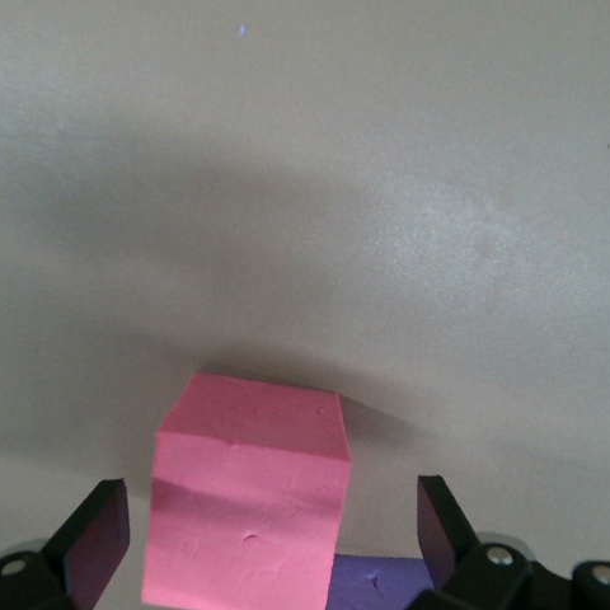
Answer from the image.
<question>Must the jaws be moved left so they line up with the purple block @ 366,583? (Y/N)</question>
<answer>N</answer>
<question>What's the approach distance from the fingertips to the purple block @ 366,583?</question>
<answer>1.4 inches</answer>
